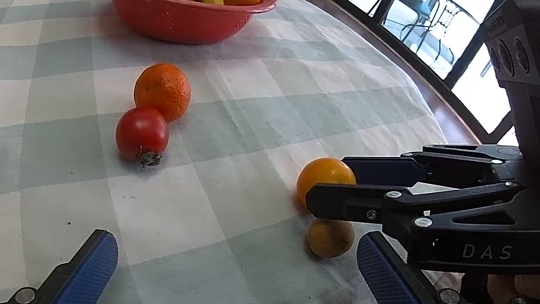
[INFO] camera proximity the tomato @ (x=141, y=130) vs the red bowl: The tomato.
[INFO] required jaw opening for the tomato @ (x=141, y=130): 3.1 centimeters.
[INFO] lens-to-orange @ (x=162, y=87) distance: 17.6 centimeters.
